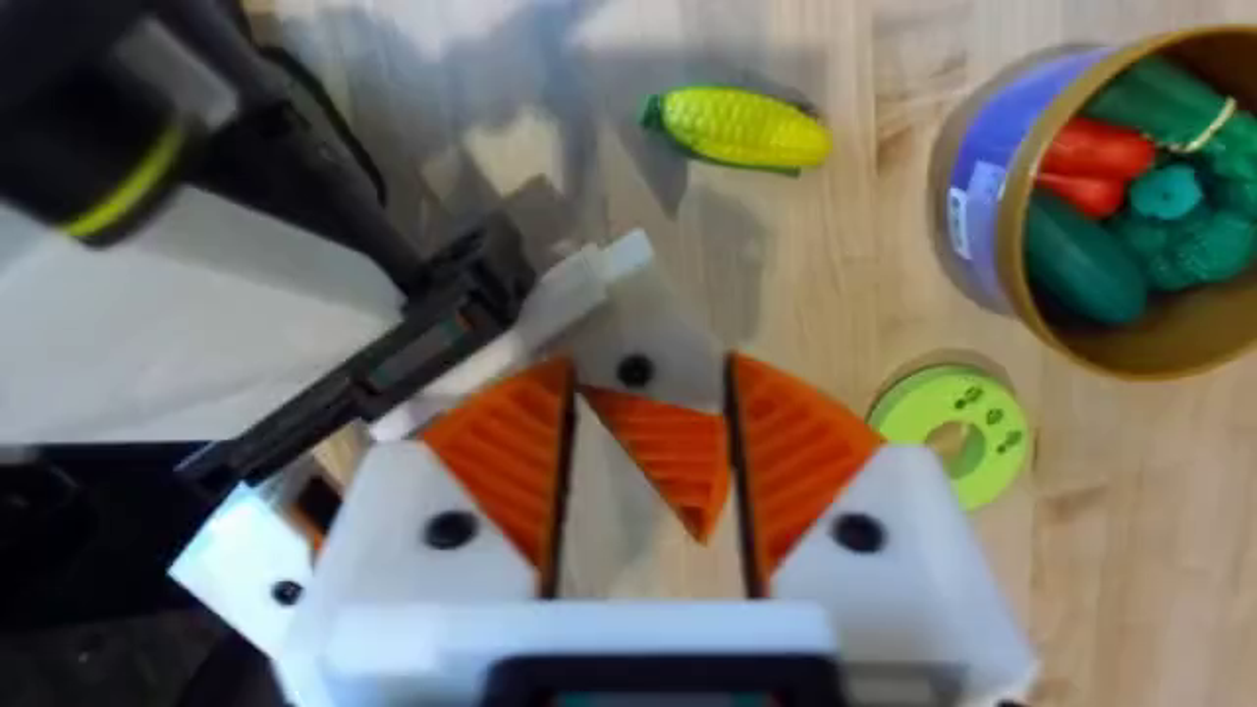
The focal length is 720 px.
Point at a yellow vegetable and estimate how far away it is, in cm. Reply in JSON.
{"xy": [737, 128], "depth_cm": 32.3}
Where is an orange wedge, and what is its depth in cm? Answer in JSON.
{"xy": [664, 462], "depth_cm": 21.6}
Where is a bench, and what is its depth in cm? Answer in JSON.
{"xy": [886, 295], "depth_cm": 38.6}
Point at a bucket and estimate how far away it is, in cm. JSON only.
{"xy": [983, 197], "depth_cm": 30.2}
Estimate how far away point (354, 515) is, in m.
0.131
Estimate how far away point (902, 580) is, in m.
0.113
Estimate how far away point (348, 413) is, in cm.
18.6
